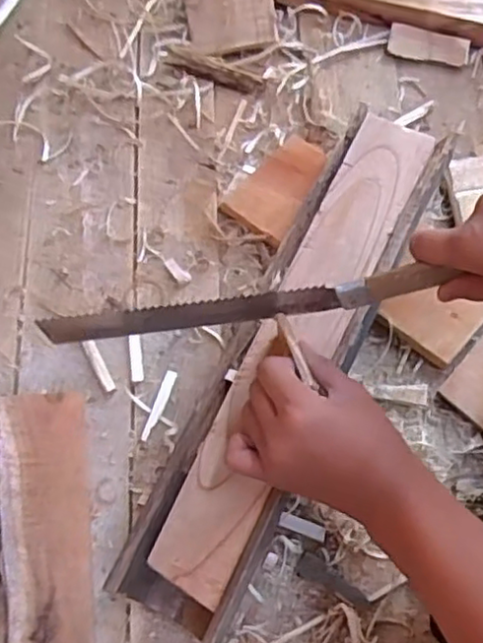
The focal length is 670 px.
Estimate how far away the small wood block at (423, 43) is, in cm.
65.7
